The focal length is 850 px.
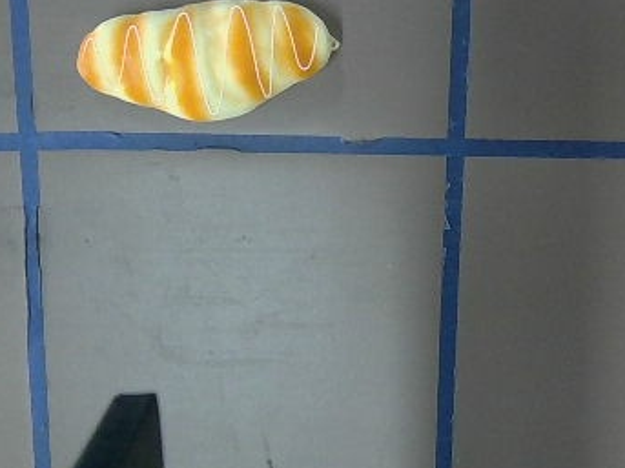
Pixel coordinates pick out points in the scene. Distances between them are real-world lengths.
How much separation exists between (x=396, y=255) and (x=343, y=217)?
0.123 feet

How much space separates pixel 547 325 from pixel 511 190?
82mm

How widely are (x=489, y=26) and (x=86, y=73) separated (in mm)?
217

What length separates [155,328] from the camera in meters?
0.507

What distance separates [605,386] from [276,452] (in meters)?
0.199

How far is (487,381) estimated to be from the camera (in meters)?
0.498

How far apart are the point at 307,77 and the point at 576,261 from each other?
7.26 inches

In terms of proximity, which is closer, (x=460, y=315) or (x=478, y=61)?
(x=478, y=61)

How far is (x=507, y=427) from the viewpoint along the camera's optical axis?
0.503 m

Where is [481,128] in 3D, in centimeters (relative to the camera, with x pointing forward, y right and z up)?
(46.6, 9.4, 5.9)

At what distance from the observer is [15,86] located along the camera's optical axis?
1.582 feet

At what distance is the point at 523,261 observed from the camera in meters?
0.481

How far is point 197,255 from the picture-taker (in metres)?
0.495

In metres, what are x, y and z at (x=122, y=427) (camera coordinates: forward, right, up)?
(0.130, -0.028, -0.029)

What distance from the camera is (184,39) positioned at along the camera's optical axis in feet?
1.422

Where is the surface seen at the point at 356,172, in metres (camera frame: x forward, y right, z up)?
(0.477, 0.025, 0.035)

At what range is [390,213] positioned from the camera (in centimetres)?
48.1

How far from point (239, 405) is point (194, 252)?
3.79 inches

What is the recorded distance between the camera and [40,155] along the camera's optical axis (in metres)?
0.490

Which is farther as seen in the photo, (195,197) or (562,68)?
(195,197)

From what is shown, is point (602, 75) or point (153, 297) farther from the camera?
point (153, 297)
